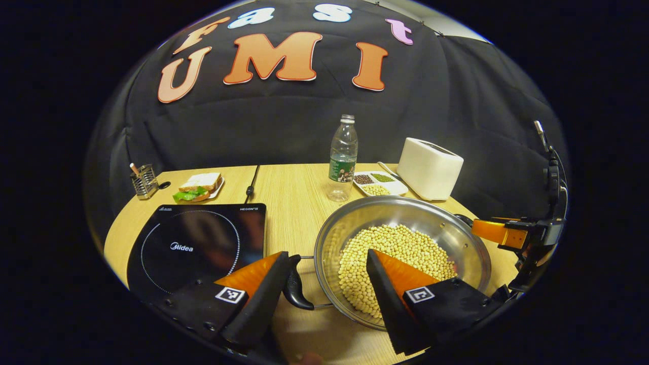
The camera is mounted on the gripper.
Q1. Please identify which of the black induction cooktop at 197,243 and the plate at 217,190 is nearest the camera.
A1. black induction cooktop

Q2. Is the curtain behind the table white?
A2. No, the curtain behind the table is black.

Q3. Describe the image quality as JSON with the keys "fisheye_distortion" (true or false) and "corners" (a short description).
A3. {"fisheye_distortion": true, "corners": "black"}

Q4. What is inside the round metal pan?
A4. The metal pan has a pile of pale yellow beans in it.

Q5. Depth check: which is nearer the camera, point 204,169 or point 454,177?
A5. point 454,177

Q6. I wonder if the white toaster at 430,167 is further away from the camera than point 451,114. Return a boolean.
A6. false

